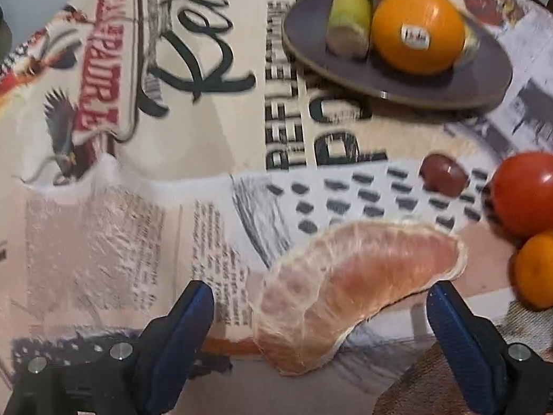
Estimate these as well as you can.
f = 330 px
the peeled pomelo segment span across = 42 millimeters
nearer of the dark round plate and the dark red grape-like fruit = The dark red grape-like fruit
the dark red grape-like fruit @ (442, 172) to the peeled pomelo segment @ (358, 286) straight line = 81 millimeters
the newspaper-print cloth depth from viewpoint = 157 millimeters
measured depth of the peeled pomelo segment = 129 millimeters
the red tomato depth (from camera) = 134 millimeters
